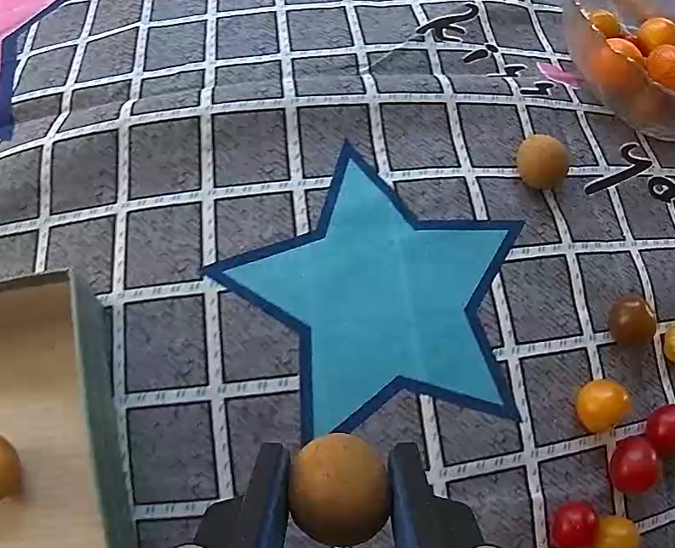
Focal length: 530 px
> Who is nearer to the camera, the spot at 436,1 or the spot at 578,334?
Options: the spot at 436,1 | the spot at 578,334
the spot at 578,334
> Tell me the distance from the viewpoint to the spot at 176,95.
Options: 9.5 inches | 6.7 inches
9.5 inches
> What distance is the spot at 437,467 from the camera at?
Options: 3.7 inches | 7.4 inches
7.4 inches
> Looking at this photo, what's the depth of the spot at 284,194?
Options: 5.4 inches | 3.2 inches | 9.0 inches
9.0 inches
> Camera distance of the spot at 110,310?
Options: 8.0 inches | 16.0 inches | 4.0 inches | 32.0 inches
8.0 inches
